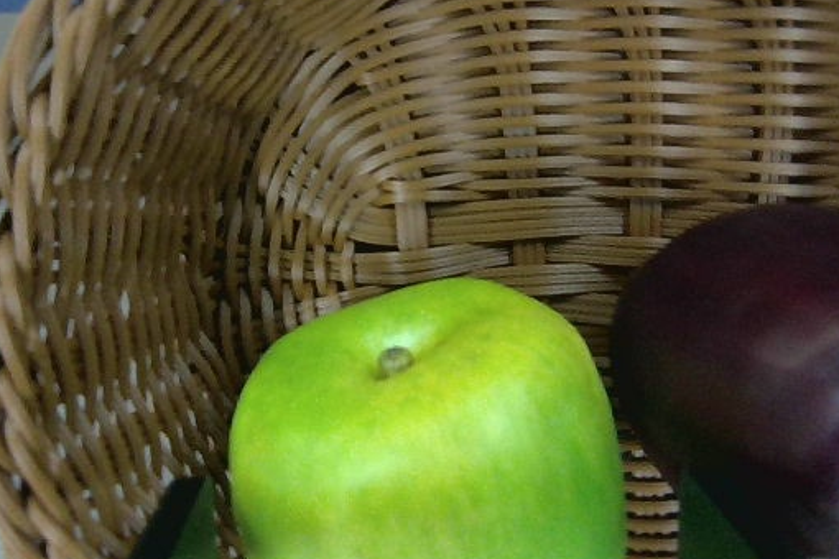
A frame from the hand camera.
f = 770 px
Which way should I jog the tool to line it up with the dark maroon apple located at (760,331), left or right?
Right
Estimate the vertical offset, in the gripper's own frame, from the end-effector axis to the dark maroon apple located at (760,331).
3.8 centimeters up
